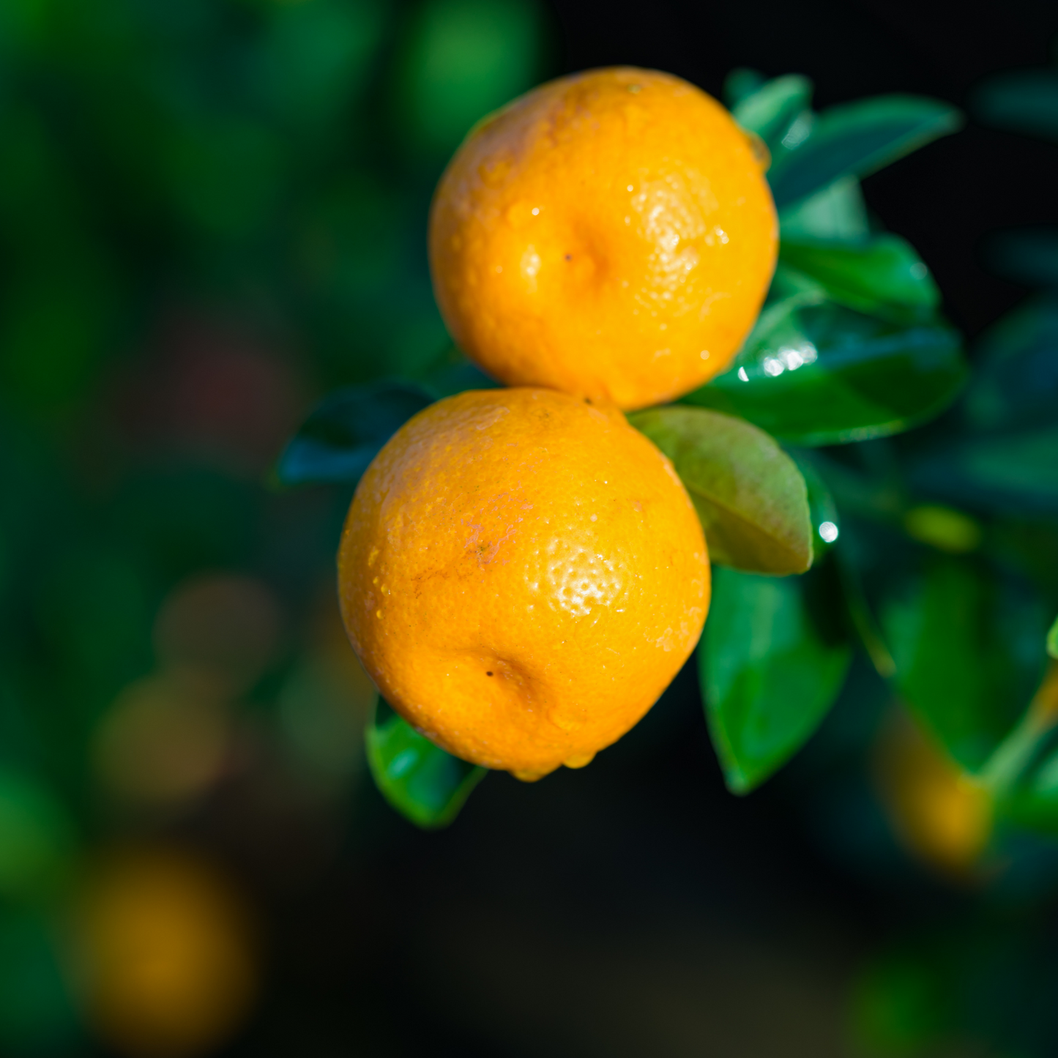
Input: the depth at the orange fruit near <523, 575>? Use a full sentence.
Output: In this image, the depth of the orange fruit near <523, 575> is roughly 153 mm.
Input: How far from the camera would you say the green leaf near <838, 375> is? Use a full sentence.
Output: The image puts the green leaf near <838, 375> at a depth of 198 mm.
Input: Determine whether the point at <935, 456> is located at a distance greater than 400 mm from the camera. Yes or no?
Output: No
Input: Range to the point at <689, 364>? Use a full sentence.
Output: The point at <689, 364> lies at roughly 175 mm from the camera.
Input: Let me know the depth of the point at <632, 229>. Use a full sentence.
Output: Measured from the camera, the point at <632, 229> is 166 mm away.
Input: Along the viewing direction, how far away is the point at <1037, 348>? Use a full sentence.
Output: The point at <1037, 348> lies at roughly 243 mm from the camera.
